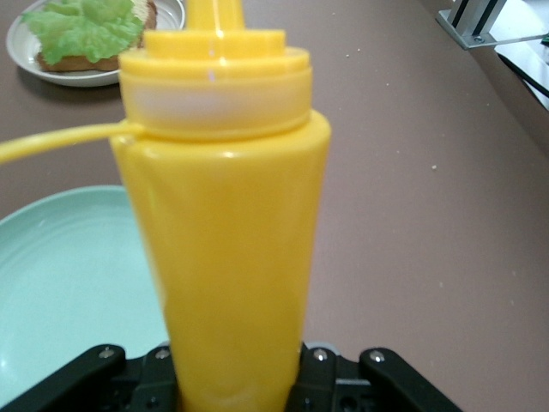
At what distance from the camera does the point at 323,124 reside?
18.9 centimetres

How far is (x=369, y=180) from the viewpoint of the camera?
0.993ft

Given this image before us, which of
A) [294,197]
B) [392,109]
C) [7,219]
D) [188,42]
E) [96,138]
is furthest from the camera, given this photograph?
[392,109]

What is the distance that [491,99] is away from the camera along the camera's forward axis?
0.357 metres

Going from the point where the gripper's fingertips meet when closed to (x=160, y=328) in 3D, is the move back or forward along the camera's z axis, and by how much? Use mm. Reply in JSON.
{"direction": "forward", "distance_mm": 67}

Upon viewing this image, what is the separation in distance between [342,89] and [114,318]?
310mm

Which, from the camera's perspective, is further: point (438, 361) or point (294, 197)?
point (438, 361)

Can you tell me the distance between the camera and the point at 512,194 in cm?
29.6

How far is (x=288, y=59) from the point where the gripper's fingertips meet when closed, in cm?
13.8

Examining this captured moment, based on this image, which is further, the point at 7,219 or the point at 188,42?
the point at 7,219

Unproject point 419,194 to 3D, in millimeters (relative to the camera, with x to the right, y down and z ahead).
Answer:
(127, -12, 295)

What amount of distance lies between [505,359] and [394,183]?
0.156m

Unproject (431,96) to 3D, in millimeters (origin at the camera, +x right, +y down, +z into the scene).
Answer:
(170, -121, 360)

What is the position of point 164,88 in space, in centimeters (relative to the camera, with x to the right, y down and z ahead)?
(-2.3, -2.4, 6.7)

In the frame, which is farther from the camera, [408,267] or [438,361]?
[408,267]

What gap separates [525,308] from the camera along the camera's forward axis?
24.4cm

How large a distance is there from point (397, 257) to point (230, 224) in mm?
224

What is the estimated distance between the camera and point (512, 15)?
1.460 feet

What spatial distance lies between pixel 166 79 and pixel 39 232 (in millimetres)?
261

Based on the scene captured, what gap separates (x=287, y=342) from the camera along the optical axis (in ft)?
0.301

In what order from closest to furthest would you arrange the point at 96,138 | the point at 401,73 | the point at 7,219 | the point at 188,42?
the point at 188,42
the point at 7,219
the point at 96,138
the point at 401,73

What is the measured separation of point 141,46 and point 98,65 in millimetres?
53

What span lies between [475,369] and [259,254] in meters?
0.225

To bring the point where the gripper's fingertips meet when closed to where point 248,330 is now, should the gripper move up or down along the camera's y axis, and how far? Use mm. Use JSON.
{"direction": "up", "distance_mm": 29}

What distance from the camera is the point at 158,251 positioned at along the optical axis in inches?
3.08

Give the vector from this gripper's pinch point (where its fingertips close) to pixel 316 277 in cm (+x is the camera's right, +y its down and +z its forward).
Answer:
(4.1, -0.6, 9.2)

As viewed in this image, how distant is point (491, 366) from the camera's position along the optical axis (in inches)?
8.81
